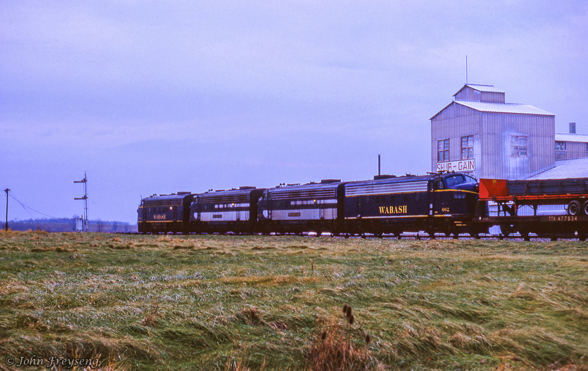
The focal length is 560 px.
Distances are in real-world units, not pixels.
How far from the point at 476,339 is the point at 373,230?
34519mm

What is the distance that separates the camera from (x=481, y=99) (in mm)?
61969

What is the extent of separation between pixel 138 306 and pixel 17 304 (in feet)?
6.54

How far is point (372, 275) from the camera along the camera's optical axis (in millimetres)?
14172

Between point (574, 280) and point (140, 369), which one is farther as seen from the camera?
point (574, 280)

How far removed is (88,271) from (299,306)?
316 inches

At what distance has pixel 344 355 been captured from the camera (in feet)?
23.1

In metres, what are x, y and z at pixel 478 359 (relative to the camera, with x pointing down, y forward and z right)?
(2.39, 7.61, 2.53)

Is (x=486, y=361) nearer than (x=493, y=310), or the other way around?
(x=486, y=361)

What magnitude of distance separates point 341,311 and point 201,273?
6.29 m

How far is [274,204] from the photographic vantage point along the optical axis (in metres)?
51.5

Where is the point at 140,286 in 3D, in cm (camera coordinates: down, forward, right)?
(215, 1183, -326)

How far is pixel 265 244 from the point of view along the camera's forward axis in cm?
2978

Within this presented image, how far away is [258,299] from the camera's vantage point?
34.5 feet

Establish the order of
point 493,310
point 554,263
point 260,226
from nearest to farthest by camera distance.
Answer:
point 493,310, point 554,263, point 260,226

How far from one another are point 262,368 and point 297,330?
1.58 meters

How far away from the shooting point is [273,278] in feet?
43.5

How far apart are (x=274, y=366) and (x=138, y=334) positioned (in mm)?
2086

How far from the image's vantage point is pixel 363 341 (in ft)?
25.5

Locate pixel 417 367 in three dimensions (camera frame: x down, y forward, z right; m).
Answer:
(2.39, 7.29, 1.62)

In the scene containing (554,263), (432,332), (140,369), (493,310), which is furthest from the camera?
(554,263)

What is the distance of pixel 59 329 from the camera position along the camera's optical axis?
303 inches

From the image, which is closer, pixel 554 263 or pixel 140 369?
pixel 140 369
